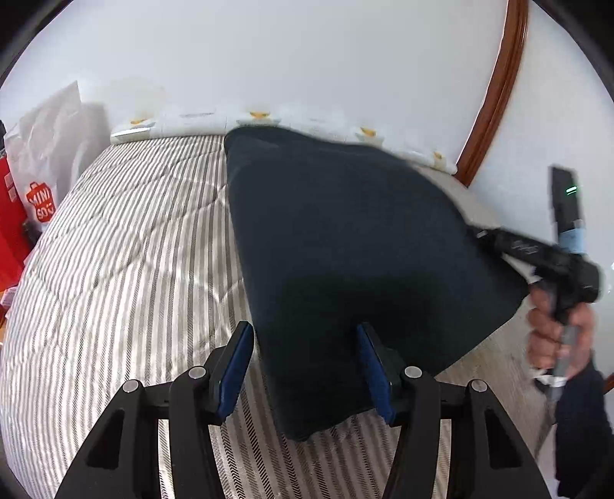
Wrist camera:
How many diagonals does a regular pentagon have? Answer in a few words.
Five diagonals
From where this photo was taken, how far away is pixel 249,443?
10.8 centimeters.
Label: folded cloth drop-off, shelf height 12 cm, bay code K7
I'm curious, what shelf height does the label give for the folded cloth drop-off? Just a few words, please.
12 cm
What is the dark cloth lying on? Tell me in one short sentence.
The dark cloth is lying on a striped surface that looks like a bed.
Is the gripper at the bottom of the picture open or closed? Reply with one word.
Open
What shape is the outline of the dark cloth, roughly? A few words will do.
Roughly triangular with rounded corners
